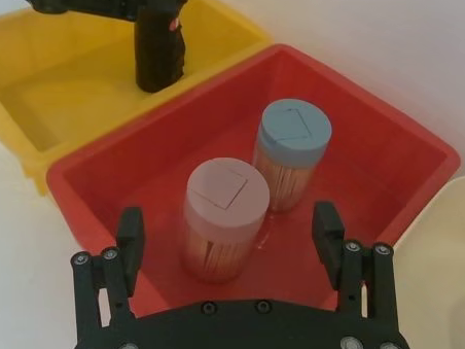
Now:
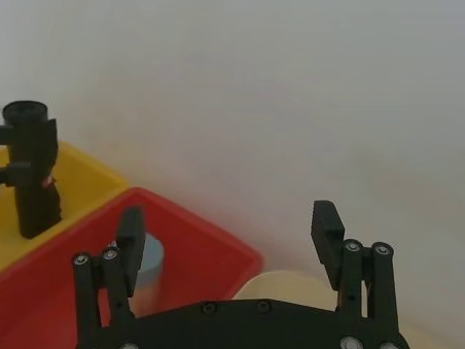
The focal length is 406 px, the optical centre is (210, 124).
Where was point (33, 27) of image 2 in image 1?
out of view
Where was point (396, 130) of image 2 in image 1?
out of view
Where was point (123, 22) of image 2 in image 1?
out of view
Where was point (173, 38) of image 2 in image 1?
out of view
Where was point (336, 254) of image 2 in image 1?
on the gripper
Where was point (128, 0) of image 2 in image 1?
out of view
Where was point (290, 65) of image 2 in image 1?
out of view
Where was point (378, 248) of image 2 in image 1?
on the gripper
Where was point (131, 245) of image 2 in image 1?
on the gripper
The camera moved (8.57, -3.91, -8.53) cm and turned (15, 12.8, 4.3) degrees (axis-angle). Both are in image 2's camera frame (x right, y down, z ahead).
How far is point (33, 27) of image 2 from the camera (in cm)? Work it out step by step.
Match in image 1: out of view, so can't triangulate
Depth ≈ 58.8 cm
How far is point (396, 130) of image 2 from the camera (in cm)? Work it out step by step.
Match in image 1: out of view, so can't triangulate
Depth ≈ 33.2 cm
